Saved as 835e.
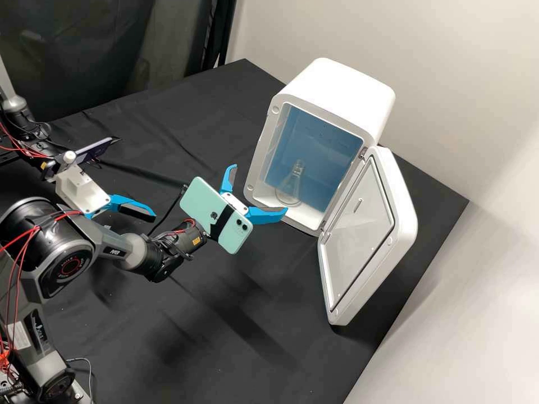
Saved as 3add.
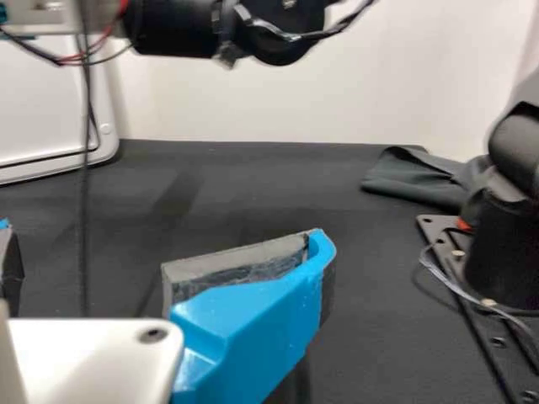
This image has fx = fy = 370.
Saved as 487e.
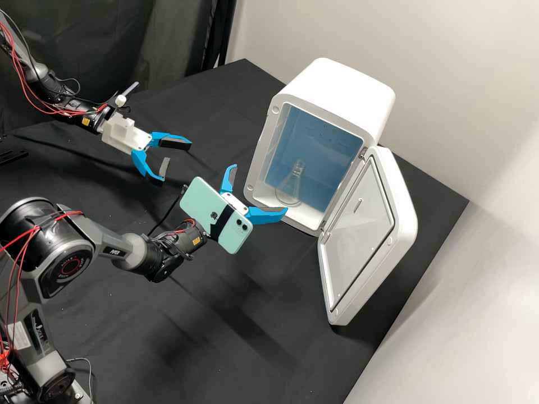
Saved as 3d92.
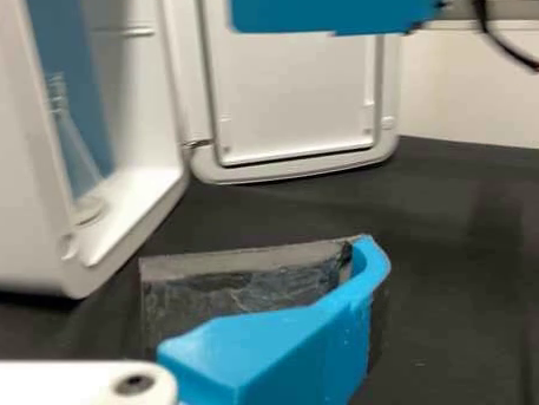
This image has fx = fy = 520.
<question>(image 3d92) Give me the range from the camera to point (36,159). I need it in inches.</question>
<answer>14.9 in</answer>
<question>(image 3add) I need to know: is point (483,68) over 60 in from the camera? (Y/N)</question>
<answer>N</answer>
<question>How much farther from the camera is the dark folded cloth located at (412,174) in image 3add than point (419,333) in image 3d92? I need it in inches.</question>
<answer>8.4 in</answer>
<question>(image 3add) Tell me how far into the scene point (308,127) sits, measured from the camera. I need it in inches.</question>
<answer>29.3 in</answer>
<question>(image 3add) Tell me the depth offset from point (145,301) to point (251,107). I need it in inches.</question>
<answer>15.4 in</answer>
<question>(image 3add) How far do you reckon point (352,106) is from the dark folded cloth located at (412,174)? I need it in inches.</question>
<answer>7.7 in</answer>
